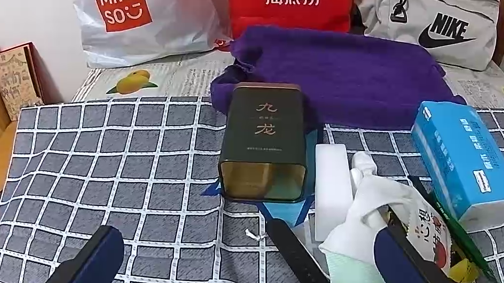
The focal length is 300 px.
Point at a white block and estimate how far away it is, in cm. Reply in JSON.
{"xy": [331, 185], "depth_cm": 24.3}
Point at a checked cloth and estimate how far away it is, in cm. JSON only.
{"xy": [133, 175], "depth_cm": 32.7}
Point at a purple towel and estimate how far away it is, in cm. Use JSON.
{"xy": [343, 78], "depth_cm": 44.9}
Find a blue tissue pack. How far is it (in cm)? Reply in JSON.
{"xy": [465, 160], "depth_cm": 25.3}
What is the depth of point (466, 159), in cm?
25.4
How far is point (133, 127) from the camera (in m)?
0.371
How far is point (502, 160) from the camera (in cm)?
24.5
